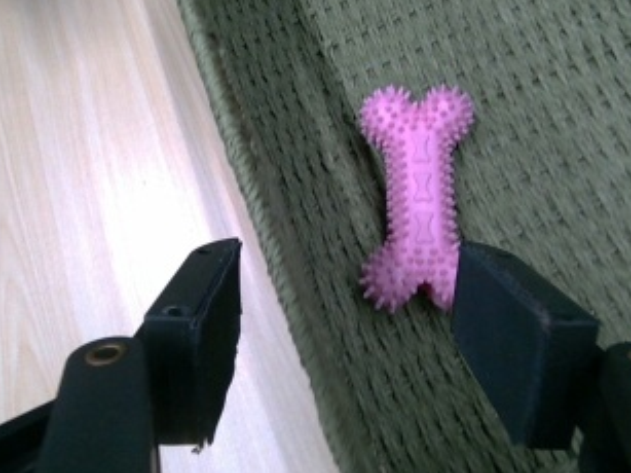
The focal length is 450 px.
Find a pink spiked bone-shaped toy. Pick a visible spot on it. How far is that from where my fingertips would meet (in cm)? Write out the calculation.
Where the fingertips would meet: pixel (338, 264), depth ≈ 11.2 cm
Pink spiked bone-shaped toy: pixel (414, 130), depth ≈ 22.5 cm
Forward = object depth − fingertip depth = 22.5 − 11.2 = 11.3 cm
Right of the fingertips ≈ 4.7 cm
Down from the fingertips ≈ -6.1 cm
Straight-line distance = √(forward² + right² + down²) = √(11.3² + 4.7² + (-6.1)²) = 13.7 cm
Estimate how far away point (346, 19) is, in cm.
28.2
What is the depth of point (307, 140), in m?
0.26
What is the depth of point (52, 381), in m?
0.26
